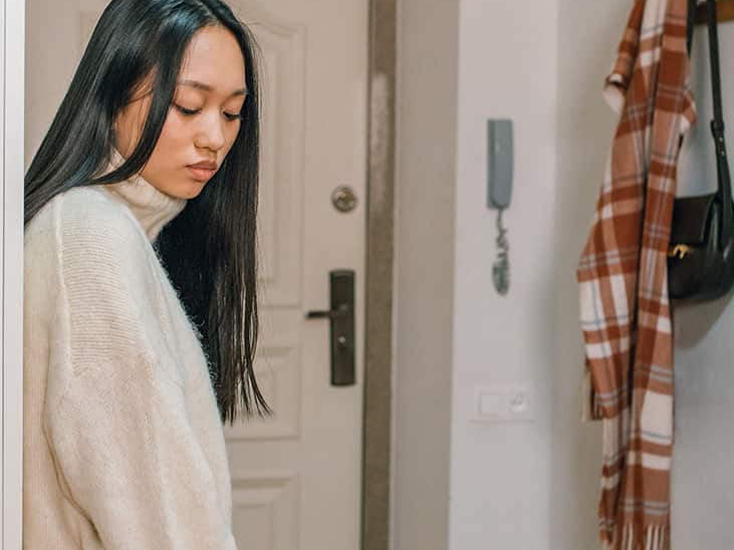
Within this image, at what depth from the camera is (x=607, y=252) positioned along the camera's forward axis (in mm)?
2684

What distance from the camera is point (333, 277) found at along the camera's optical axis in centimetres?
353

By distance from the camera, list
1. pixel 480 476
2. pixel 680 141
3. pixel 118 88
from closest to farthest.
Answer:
pixel 118 88
pixel 680 141
pixel 480 476

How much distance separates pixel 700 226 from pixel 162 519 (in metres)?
1.41

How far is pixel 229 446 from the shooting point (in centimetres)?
348

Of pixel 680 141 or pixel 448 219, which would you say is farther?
pixel 448 219

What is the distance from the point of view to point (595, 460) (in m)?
3.07

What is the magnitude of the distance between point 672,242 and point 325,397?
121 centimetres

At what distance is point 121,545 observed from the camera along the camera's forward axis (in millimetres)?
1358

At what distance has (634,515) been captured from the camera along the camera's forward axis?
268 centimetres

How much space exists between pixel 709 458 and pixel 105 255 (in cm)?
156

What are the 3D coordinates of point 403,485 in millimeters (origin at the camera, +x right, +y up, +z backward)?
(85, -493, -3522)

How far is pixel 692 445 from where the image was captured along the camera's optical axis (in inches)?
106

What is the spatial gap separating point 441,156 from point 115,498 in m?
2.03

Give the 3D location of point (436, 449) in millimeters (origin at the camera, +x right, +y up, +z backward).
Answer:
(154, -385, -3322)

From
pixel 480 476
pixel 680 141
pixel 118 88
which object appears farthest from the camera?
pixel 480 476

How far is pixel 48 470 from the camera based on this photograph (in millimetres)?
1412

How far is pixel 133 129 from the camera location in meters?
1.42

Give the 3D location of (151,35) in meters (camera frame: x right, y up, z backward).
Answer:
(-0.20, 0.22, -1.41)

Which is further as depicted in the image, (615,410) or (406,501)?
(406,501)

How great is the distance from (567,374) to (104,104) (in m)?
1.94

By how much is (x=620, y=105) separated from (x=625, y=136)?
7 centimetres

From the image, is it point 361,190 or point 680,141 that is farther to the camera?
point 361,190
